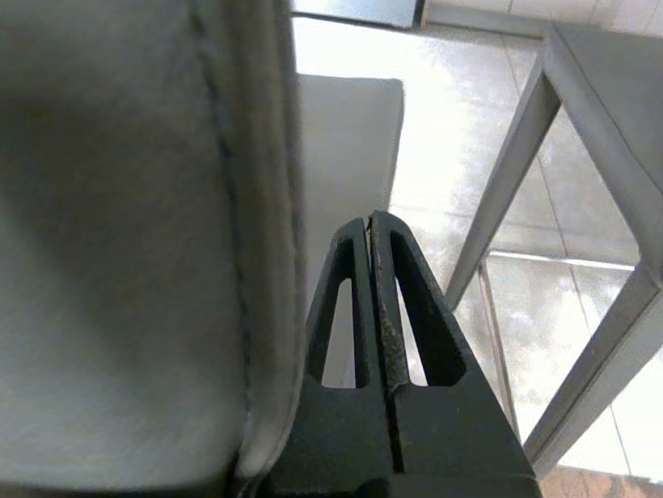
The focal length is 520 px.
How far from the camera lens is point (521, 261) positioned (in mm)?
1154

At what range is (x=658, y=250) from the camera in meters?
0.395

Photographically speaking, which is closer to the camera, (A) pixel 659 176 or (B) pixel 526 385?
(A) pixel 659 176

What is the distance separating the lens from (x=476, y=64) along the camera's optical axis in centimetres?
180.1

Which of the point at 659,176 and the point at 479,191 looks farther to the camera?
the point at 479,191

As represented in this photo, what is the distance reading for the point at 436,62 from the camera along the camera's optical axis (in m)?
1.783

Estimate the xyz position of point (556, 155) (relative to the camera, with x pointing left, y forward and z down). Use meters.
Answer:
(-0.627, 1.461, -0.260)

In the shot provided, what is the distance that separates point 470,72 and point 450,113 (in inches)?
11.75

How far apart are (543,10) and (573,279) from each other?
1.398 meters

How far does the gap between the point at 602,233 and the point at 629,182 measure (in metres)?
0.903

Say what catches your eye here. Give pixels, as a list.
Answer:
- backrest (50, 238)

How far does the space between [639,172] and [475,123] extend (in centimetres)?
115.9

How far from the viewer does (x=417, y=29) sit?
1.969 metres

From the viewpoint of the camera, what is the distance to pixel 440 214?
1237 millimetres

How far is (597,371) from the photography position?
492 millimetres

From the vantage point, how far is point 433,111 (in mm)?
1556

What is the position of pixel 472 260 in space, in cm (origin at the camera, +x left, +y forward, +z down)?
(-24.7, 92.3, 1.9)
